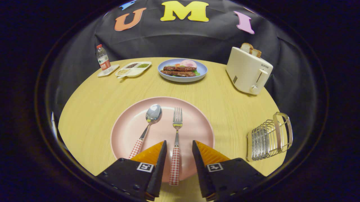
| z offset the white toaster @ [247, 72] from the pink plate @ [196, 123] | 0.038 metres. |
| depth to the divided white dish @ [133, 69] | 0.347 metres. |
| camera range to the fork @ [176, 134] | 0.172 metres. |
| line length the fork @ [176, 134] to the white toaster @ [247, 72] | 0.306 metres. |
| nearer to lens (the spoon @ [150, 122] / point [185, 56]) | The spoon @ [150, 122]. |
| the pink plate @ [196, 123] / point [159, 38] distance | 0.660 metres. |
